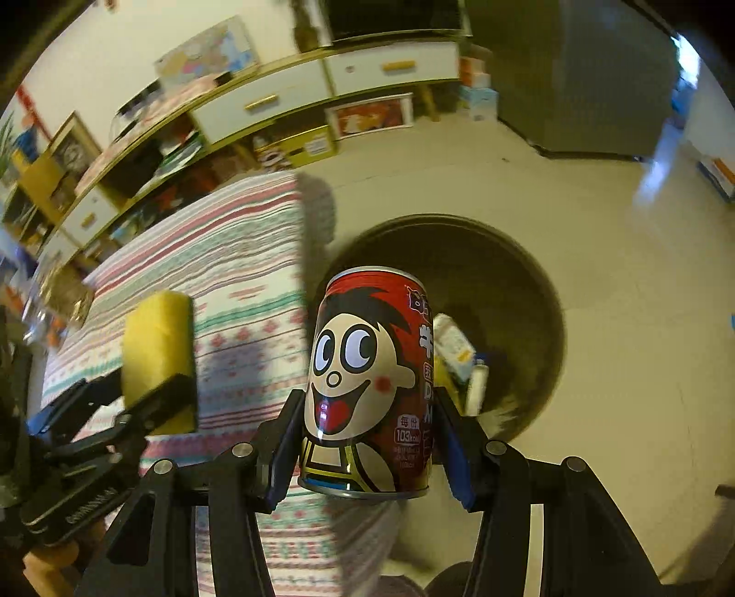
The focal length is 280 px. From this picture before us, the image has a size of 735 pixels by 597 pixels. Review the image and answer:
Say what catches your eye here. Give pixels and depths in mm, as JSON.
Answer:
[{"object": "bin", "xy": [524, 285], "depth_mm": 273}, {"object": "sponge", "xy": [159, 349], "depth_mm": 128}]

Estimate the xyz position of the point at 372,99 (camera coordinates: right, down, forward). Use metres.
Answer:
(0.013, -0.826, 0.806)

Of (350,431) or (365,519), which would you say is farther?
(365,519)

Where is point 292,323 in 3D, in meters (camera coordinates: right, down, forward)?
(-0.067, 0.001, 0.243)

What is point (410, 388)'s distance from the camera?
0.093 m

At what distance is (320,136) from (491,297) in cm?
84.1

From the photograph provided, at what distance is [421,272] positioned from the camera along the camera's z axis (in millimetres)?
360

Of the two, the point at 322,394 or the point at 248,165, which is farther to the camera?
the point at 248,165

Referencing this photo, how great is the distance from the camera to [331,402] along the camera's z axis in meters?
0.090

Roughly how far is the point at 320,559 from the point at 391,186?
84.2 centimetres

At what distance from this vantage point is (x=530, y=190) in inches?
26.80

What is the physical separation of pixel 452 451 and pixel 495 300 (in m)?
0.298

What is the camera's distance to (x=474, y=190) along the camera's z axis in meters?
0.705

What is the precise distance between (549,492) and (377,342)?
0.075 m

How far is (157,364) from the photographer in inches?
4.96

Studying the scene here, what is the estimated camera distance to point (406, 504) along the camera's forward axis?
41.6 cm

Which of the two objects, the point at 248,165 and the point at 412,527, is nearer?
the point at 412,527

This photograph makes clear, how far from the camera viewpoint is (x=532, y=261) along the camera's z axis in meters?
0.254
